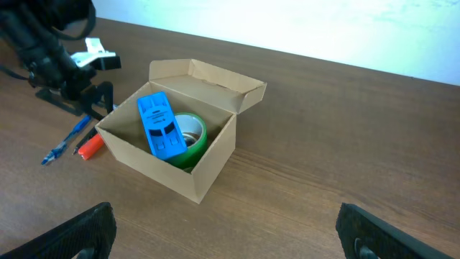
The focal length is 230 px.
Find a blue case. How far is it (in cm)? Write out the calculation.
Position in the image: (167, 142)
Endpoints: (145, 131), (174, 120)
Size in the image = √((174 - 145)² + (131 - 120)²) = 31 px
Physical size ≈ 5.0 cm
Distance = focal length · physical size / size in the image = 230 · 5.0 / 31 = 37.1 cm
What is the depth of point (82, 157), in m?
0.459
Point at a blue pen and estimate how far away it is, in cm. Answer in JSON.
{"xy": [58, 150], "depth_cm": 46.6}
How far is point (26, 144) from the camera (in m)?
0.483
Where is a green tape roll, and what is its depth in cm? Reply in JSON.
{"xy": [192, 126], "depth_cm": 43.3}
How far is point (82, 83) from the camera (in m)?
0.368
